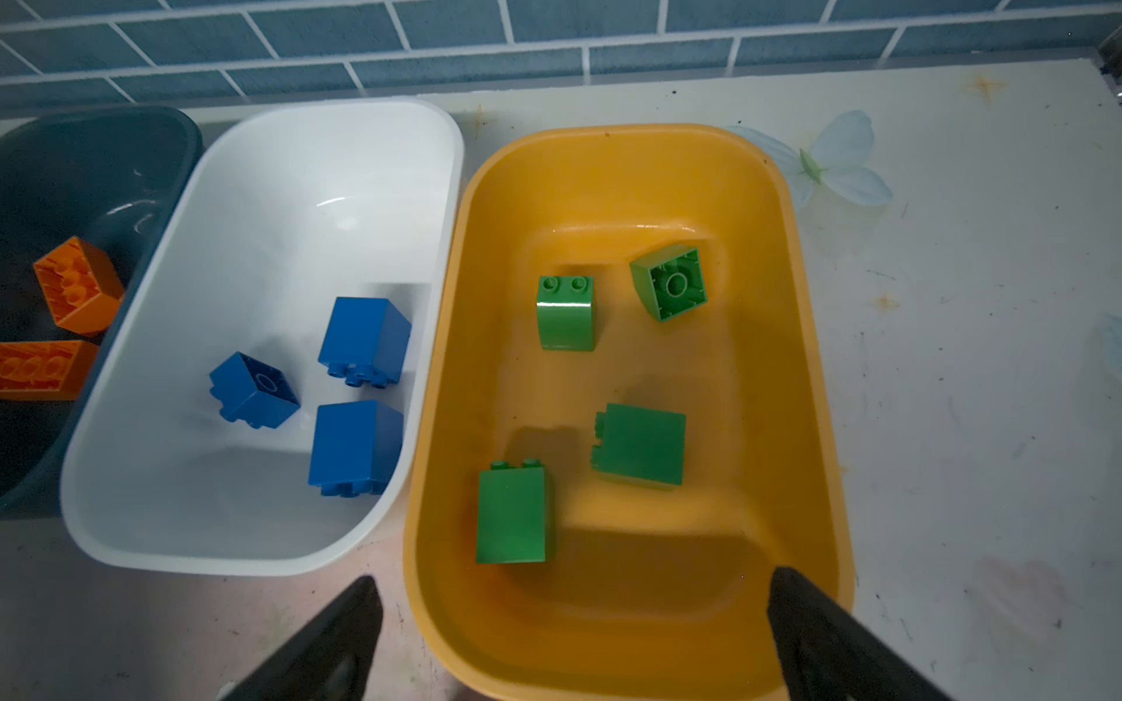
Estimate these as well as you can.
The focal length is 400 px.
Suppose the left side of the image were blacked out. Would the stray blue brick at x=368, y=327 be hidden?
Answer: Yes.
If someone pokes the left side of the blue block at x=251, y=388 from the camera's perspective, does it slide farther or closer with respect to the green brick at x=640, y=451?
Answer: Closer.
If one person said the green brick at x=640, y=451 is left of the blue block at x=251, y=388 and another said the blue block at x=251, y=388 is left of the green brick at x=640, y=451, which claim would be right, the second claim or the first claim?
Answer: The second claim.
To slide the stray blue brick at x=368, y=327 to the horizontal centre of the photo, which way should it move, left or right?
Answer: Right.
